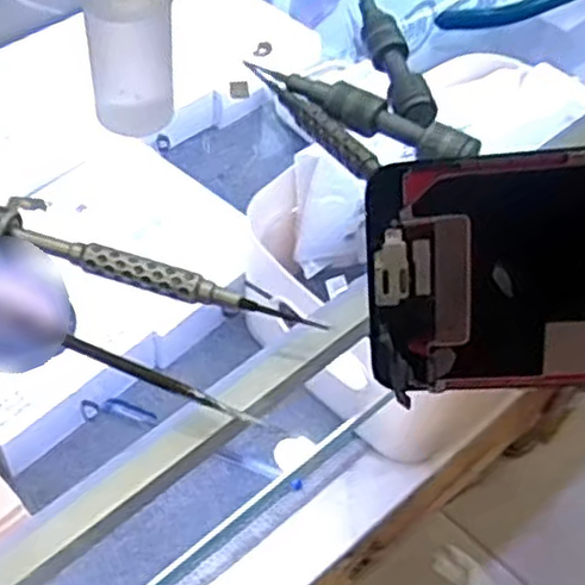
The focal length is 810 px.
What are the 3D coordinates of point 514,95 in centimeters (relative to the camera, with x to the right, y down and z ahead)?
(16.6, -14.9, 65.2)

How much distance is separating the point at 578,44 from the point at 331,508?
1.830 ft

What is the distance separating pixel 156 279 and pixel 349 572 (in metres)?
0.39

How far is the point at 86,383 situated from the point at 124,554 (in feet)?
0.40

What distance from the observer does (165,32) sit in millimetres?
327

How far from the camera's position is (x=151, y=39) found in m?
0.33

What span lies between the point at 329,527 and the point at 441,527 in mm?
715

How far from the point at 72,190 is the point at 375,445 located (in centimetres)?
31.0

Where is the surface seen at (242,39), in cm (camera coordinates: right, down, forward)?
(-5.6, -27.2, 89.2)

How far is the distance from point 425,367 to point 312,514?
1.013 feet

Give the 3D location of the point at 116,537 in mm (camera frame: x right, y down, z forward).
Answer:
(-115, 160, 507)

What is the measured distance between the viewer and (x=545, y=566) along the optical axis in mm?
1168

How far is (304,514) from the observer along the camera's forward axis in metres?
0.55

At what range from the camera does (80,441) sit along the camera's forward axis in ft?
1.80

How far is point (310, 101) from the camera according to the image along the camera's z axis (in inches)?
14.02

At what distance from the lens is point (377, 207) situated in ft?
0.83

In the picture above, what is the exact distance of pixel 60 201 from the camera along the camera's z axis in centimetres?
63.8

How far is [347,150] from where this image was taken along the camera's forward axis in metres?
0.34
